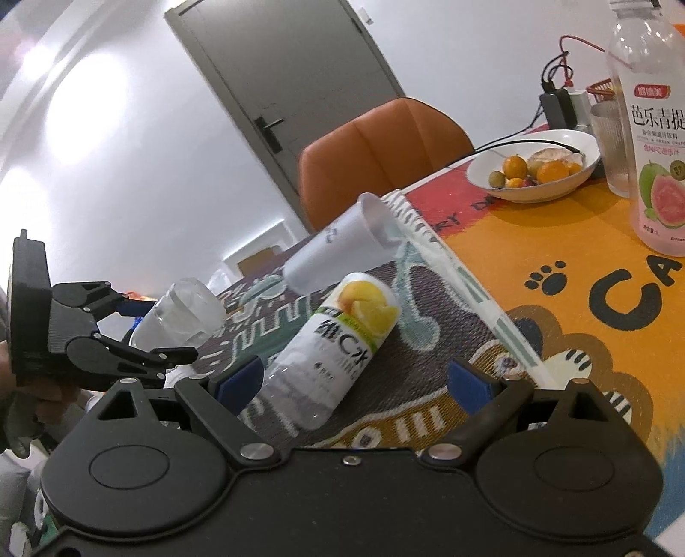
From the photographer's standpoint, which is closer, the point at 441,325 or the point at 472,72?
the point at 441,325

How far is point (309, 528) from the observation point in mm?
37

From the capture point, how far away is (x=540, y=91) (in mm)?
616

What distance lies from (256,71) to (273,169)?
1.865 ft

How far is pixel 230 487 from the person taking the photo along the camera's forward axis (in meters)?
0.045

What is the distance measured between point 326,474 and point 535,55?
2.908 feet

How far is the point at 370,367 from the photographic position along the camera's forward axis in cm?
26.5

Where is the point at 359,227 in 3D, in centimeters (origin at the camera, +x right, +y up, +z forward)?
(0.8, 5.8, 32.7)

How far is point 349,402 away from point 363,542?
0.213m

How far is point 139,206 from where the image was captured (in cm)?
158.2

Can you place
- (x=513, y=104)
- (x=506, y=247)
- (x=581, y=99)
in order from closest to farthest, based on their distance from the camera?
(x=506, y=247) → (x=581, y=99) → (x=513, y=104)

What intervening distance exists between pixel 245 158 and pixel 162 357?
1595mm

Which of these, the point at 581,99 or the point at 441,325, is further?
the point at 581,99

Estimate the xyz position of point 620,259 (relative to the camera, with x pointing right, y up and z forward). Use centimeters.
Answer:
(23.4, 2.1, 20.5)

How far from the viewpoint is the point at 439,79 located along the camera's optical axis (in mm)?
1086

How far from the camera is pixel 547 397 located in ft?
0.252

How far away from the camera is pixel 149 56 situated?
3.882ft
